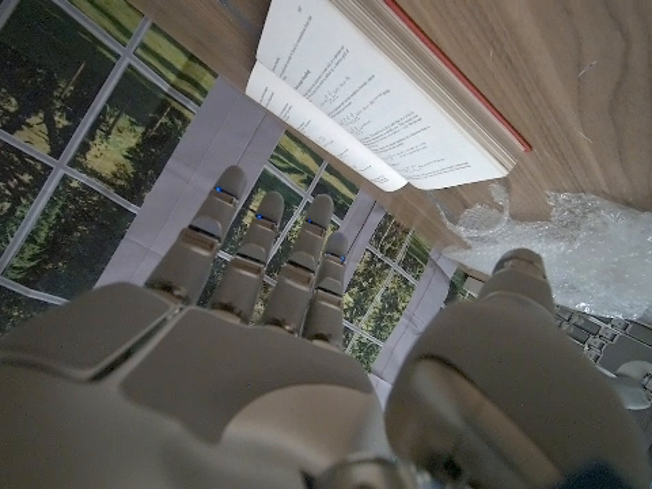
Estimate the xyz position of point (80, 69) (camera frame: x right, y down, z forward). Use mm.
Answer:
(-380, -249, 471)

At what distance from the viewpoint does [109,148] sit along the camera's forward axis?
51.4cm

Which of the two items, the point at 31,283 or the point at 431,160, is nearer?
the point at 431,160

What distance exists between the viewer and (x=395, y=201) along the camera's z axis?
67.3cm

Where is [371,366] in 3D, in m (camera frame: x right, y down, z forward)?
(0.137, 0.339, 0.900)

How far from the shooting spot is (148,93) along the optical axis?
1.704ft

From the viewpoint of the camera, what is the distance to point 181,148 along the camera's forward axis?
1.833 feet

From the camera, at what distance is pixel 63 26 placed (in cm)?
45.1

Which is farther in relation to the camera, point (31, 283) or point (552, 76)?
point (31, 283)

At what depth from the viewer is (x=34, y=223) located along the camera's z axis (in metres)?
0.493

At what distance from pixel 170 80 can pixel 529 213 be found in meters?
0.586

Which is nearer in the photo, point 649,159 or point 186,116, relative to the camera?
point 649,159

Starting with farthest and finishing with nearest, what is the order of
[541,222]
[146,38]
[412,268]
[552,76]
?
[412,268] > [146,38] > [541,222] > [552,76]

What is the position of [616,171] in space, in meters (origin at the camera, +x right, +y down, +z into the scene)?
(0.219, -0.050, 0.233)

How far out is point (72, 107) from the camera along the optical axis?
0.478 m

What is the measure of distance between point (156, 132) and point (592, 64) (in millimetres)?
587

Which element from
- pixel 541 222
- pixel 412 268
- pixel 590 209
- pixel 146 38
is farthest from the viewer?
pixel 412 268

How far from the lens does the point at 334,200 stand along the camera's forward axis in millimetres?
733

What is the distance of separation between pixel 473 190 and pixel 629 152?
0.626ft

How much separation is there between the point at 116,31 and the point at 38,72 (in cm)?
12.5

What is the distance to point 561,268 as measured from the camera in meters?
0.318

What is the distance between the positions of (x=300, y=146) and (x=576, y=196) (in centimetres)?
50.1

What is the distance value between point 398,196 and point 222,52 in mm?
385
